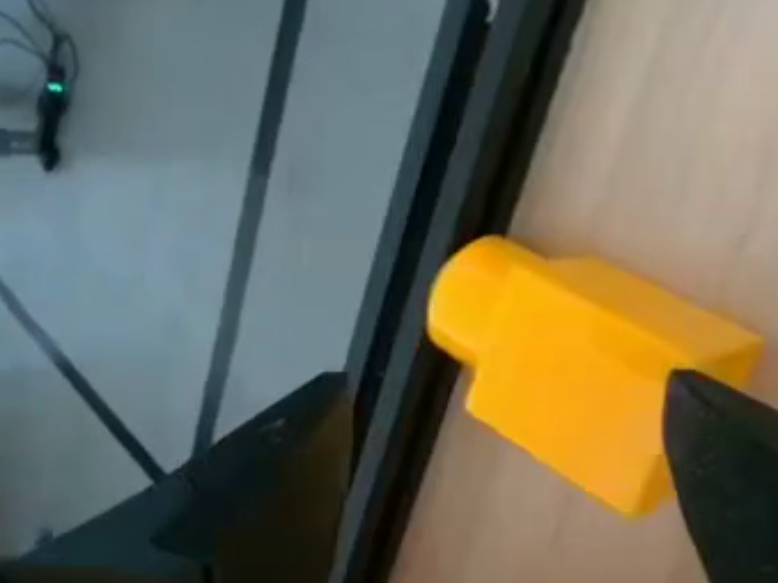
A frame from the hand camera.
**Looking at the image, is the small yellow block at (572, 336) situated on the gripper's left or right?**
right

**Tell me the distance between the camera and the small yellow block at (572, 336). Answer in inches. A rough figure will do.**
5

